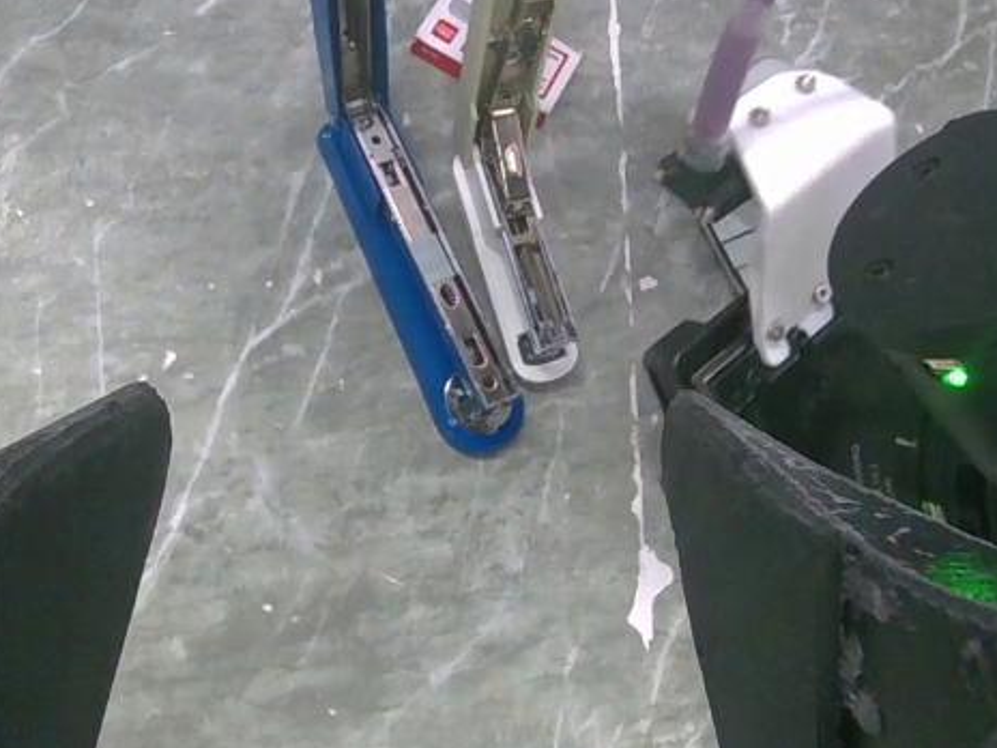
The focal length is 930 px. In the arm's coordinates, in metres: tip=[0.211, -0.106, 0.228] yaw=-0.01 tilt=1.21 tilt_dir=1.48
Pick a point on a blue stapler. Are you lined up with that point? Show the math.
Blue stapler: pixel (409, 239)
Going straight down, the gripper lands at: (305, 515)
Gap right in the image ≈ 0.032 m
Gap up in the image ≈ 0.105 m
Image right, in the arm's axes = (cos(yaw), sin(yaw)) = (cos(-0.01), sin(-0.01)) = (1.000, -0.010)
Image up, in the arm's axes = (-sin(yaw), cos(yaw)) = (0.010, 1.000)
Move = gap right · image right + gap up · image up = 0.032 · (1.000, -0.010) + 0.105 · (0.010, 1.000) = (0.033, 0.105) m
Target = tip + move = (0.211, -0.106) + (0.033, 0.105) = (0.244, -0.001) m
Length of the move = √(0.033² + 0.105²) = 0.110 m
Lined up (within 0.02 m)? 0.110 ≥ 0.02, so no
